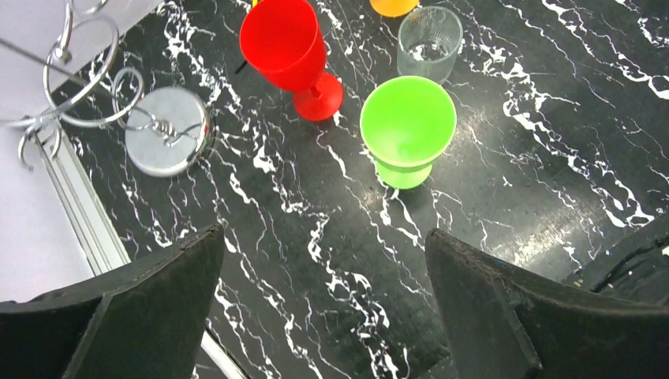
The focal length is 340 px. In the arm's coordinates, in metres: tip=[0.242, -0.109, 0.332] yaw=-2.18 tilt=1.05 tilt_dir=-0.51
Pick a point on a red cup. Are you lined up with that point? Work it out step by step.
Red cup: pixel (282, 43)
Spot straight below the gripper: (366, 245)
Offset right in the image: about -0.084 m
Offset up in the image: about 0.228 m
Image right, in the arm's axes = (cos(yaw), sin(yaw)) = (cos(-2.18), sin(-2.18)) = (-0.572, -0.820)
Image up, in the arm's axes = (-sin(yaw), cos(yaw)) = (0.820, -0.572)
Move = offset right * image right + offset up * image up = -0.084 * (-0.572, -0.820) + 0.228 * (0.820, -0.572) = (0.235, -0.062) m
New position = tip + move = (0.242, -0.109) + (0.235, -0.062) = (0.477, -0.171) m
Distance to move = sqrt(0.235^2 + (-0.062)^2) = 0.243 m
Lined up (within 0.02 m)? 0.243 >= 0.02, so no
